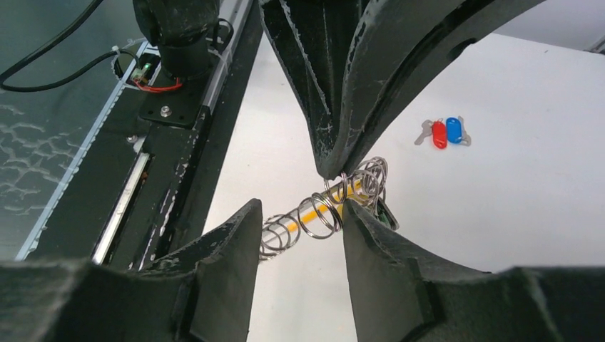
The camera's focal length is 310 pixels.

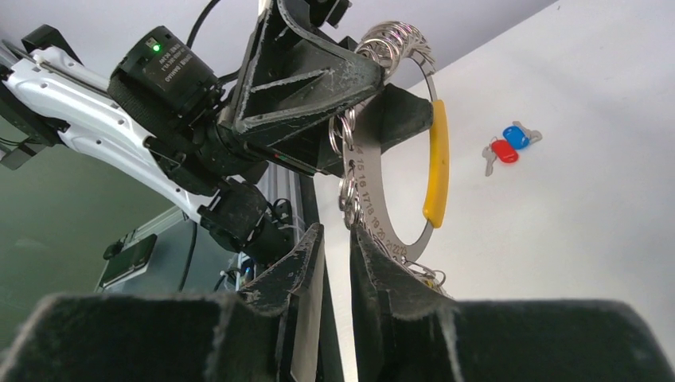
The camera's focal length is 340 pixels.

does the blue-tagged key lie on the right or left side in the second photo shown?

Right

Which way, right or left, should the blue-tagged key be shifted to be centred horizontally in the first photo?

Left

